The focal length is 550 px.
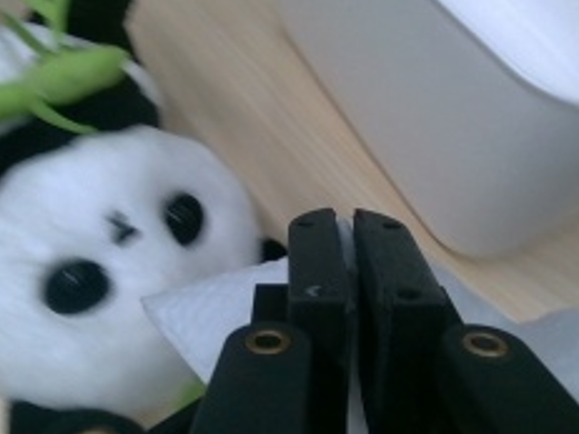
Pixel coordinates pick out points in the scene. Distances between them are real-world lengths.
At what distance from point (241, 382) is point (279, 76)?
0.338 metres

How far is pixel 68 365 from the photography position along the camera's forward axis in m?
0.203

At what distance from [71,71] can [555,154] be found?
0.645 feet

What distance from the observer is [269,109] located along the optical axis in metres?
0.365

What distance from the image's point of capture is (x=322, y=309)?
75 mm

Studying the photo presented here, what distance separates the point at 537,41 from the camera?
38.7 centimetres

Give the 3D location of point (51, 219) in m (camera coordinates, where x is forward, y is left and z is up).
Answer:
(0.204, 0.089, -0.001)

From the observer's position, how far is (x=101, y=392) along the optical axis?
0.208m

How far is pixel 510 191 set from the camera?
0.233m

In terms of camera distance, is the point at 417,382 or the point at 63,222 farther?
the point at 63,222

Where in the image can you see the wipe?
(570, 337)

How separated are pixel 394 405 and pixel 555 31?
15.27 inches

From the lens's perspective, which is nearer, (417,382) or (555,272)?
(417,382)

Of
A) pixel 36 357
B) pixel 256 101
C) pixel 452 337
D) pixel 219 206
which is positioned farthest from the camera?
pixel 256 101

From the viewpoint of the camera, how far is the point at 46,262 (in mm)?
204

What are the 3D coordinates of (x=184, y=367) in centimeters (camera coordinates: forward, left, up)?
(22.0, 4.2, -6.1)

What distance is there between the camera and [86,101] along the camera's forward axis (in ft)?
0.784

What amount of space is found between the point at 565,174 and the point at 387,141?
0.107 m
